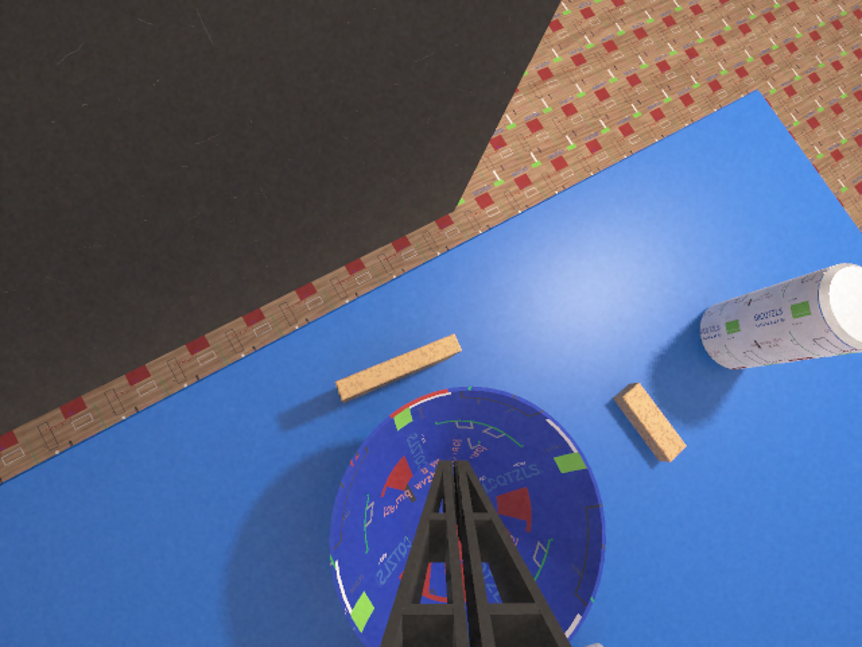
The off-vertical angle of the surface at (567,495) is 32 deg.
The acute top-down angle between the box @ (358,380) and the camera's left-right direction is 24 deg.
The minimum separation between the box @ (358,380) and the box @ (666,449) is 15 centimeters.
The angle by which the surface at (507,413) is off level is 60 deg.
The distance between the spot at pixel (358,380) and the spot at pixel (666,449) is 27 centimeters.
